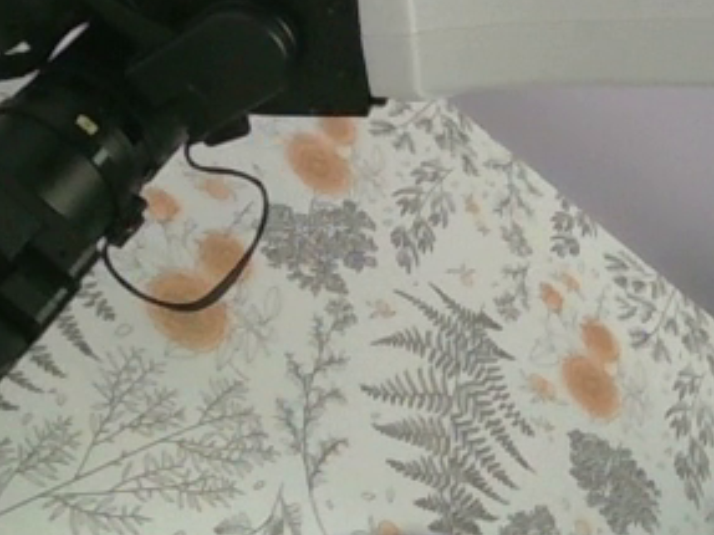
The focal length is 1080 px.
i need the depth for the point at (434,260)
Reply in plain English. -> The point at (434,260) is at a depth of 60.5 cm.
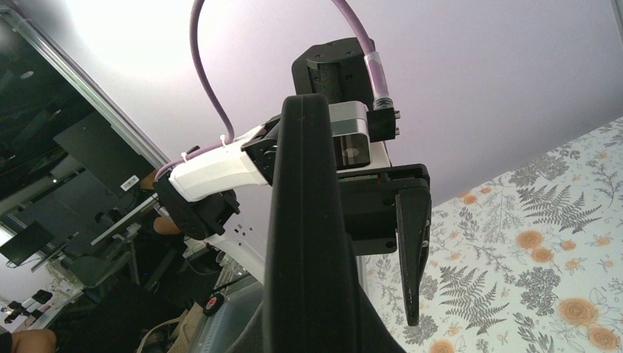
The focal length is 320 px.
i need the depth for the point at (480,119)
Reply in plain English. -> The point at (480,119) is at a depth of 71.9 cm.
